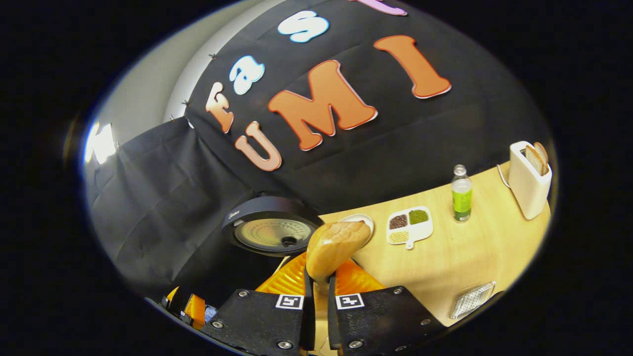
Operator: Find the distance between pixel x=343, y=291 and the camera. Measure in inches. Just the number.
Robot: 3.0
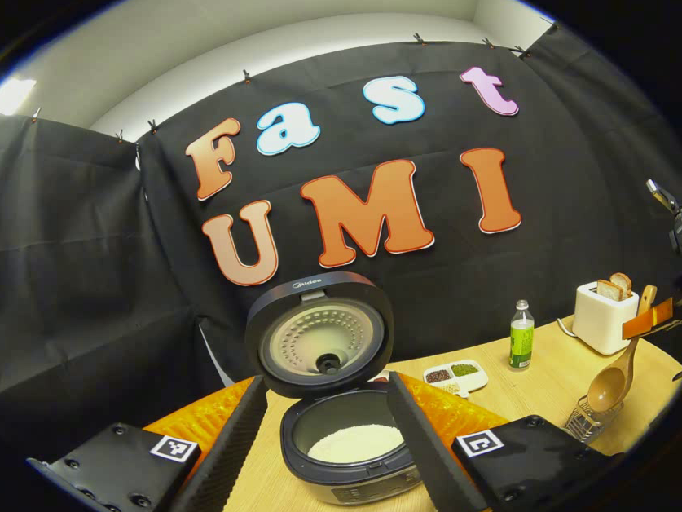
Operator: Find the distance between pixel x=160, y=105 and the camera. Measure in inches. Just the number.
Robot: 37.6
